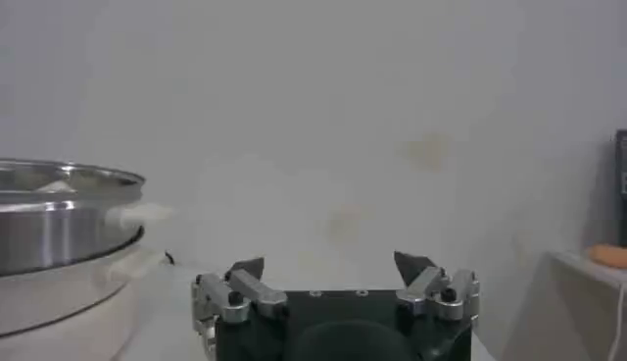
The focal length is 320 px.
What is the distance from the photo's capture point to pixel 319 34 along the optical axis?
2.089 feet

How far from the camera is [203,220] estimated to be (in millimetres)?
696

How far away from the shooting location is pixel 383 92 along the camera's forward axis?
2.105 feet

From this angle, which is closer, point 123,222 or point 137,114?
point 123,222

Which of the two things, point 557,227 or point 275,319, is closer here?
point 275,319

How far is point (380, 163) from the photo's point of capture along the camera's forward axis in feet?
2.162

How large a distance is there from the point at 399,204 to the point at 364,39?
1.112 feet

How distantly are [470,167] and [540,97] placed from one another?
0.190m

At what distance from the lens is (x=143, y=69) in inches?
27.05

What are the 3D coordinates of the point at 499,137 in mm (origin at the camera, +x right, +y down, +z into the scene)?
(370, -95, 640)

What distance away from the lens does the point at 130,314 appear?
417mm

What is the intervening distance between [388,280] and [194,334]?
401mm

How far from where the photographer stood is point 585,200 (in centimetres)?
64.9

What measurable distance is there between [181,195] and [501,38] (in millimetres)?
728

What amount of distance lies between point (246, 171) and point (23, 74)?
0.559 metres

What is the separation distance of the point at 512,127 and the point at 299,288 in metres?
0.548

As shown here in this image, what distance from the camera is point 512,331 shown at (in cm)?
68.5

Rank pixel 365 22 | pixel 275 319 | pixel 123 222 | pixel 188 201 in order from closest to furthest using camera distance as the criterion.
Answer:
pixel 275 319 < pixel 123 222 < pixel 365 22 < pixel 188 201

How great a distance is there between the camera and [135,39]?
68.4 centimetres

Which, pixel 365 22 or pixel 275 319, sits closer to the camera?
pixel 275 319

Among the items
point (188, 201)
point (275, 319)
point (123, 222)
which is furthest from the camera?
point (188, 201)

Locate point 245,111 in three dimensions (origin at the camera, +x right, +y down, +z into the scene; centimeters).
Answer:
(-14.7, -15.3, 66.7)

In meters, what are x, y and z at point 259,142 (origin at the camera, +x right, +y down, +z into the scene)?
(-0.119, -0.088, 0.671)
